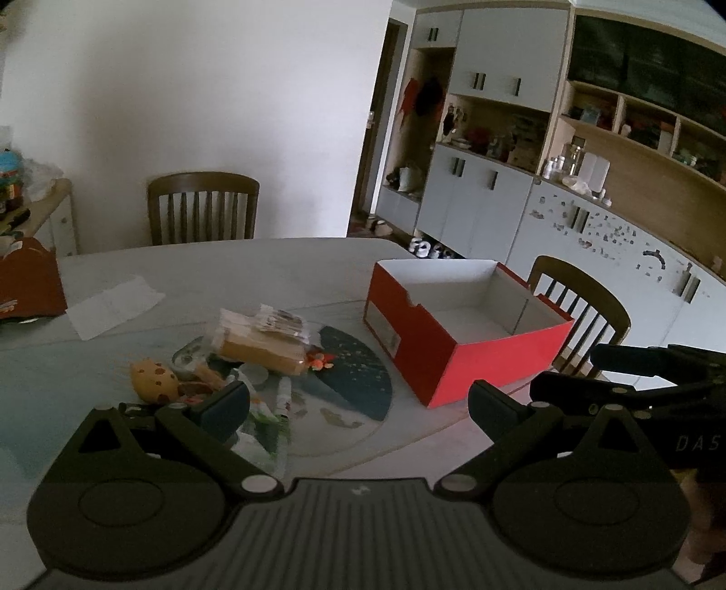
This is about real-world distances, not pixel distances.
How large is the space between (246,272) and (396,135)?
2915mm

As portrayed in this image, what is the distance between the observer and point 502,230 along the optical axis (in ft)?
7.165

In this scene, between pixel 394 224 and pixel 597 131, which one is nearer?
pixel 597 131

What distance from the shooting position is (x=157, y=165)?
1.053m

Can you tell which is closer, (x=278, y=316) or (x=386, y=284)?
(x=278, y=316)

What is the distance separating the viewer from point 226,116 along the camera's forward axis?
1094mm

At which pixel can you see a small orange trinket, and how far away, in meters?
(320, 360), 0.438 meters

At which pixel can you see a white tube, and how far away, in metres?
[284,400], 0.370 metres

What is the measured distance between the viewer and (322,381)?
427 mm

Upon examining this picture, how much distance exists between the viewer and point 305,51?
1.084 m

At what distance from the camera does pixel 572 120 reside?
1.620 meters

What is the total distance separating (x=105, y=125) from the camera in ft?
2.769

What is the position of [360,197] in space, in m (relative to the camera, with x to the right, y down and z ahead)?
(0.009, -1.095, 3.422)

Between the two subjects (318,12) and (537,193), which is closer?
(318,12)

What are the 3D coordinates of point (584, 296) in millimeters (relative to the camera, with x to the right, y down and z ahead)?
(745, -22, 952)

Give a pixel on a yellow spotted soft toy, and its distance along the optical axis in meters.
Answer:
(152, 379), 0.299 meters

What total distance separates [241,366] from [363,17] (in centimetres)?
149.5

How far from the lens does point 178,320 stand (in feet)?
1.518

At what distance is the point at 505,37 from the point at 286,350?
2.627m

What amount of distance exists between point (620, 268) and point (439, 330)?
179.6 centimetres
